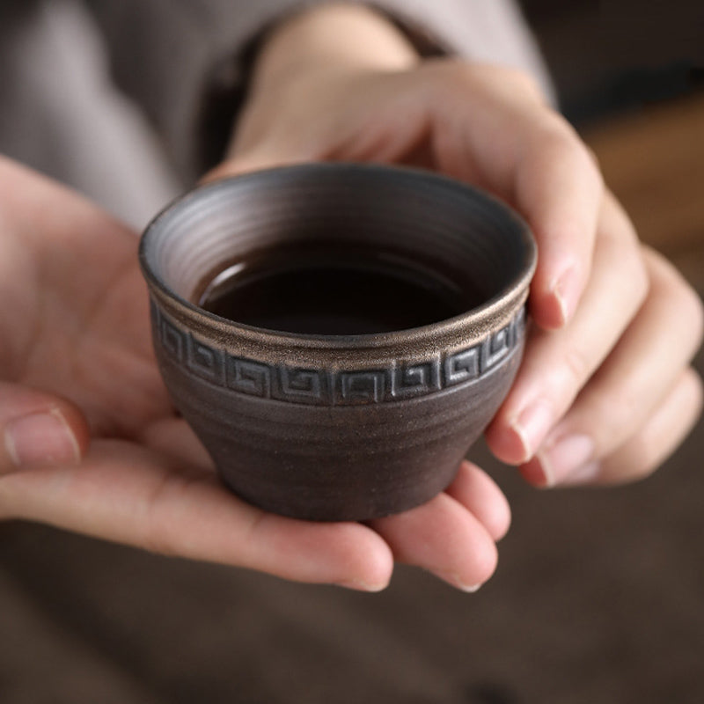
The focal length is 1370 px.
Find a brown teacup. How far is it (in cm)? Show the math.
Location: (337, 329)
Edges: (154, 329), (524, 329)
Size in pixels = 524 - 154 = 370 px
Physical size ≈ 7.0 cm
Distance = focal length · physical size / size in pixels = 1370 · 7.0 / 370 = 25.9 cm
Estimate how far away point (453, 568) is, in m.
0.264
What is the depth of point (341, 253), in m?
0.291
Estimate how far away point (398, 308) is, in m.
0.278
